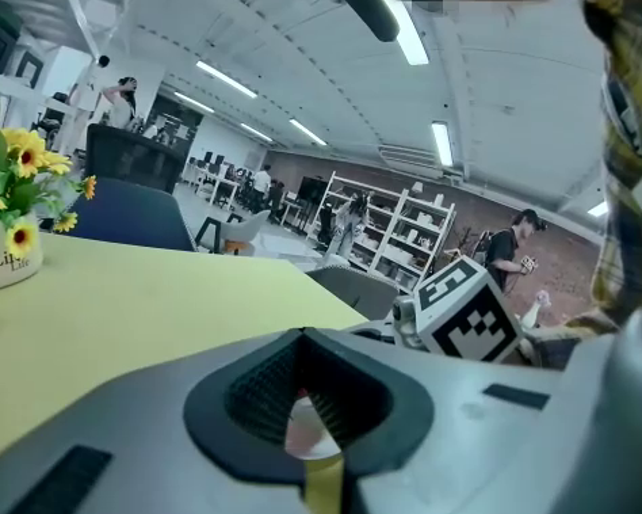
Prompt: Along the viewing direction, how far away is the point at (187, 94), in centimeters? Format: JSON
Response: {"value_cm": 338.3}

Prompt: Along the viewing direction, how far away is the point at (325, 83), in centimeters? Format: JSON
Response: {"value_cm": 252.8}

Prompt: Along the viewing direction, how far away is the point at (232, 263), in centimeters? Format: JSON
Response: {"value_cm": 44.9}

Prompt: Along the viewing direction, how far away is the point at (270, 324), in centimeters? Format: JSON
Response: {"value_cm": 31.7}

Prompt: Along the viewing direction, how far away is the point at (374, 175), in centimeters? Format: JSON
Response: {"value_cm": 435.1}

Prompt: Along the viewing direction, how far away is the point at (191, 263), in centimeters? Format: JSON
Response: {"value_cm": 35.8}

